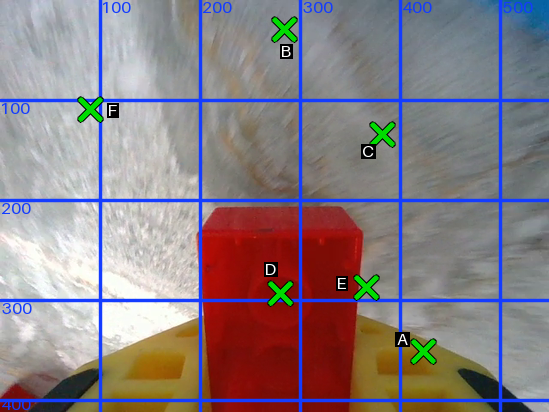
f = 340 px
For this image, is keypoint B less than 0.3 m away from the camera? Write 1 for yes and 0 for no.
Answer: 1
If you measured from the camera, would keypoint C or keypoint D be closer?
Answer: keypoint D
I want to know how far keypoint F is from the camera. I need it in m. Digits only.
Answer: 0.114
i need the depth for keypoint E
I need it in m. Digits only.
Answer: 0.129
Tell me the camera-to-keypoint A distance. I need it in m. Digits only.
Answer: 0.068
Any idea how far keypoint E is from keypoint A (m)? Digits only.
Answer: 0.061
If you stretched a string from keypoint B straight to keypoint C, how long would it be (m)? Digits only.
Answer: 0.049
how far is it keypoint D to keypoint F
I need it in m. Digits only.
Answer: 0.096
